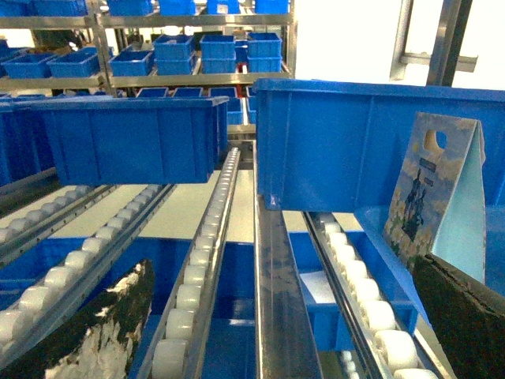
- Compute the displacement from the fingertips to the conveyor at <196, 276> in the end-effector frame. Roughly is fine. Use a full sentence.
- From the current fingertip position, the conveyor at <196, 276> is reached by moving 8 cm to the left, 18 cm down and 17 cm forward.
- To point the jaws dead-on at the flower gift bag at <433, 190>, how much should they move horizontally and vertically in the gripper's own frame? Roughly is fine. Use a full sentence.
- The sideways and vertical offset from the gripper's axis to the flower gift bag at <433, 190> is 15 cm to the right and 7 cm down.
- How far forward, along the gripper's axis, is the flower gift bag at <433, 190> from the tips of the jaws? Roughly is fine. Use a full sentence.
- Counting only the direction the gripper points, the flower gift bag at <433, 190> is ahead of the jaw tips by 17 cm.
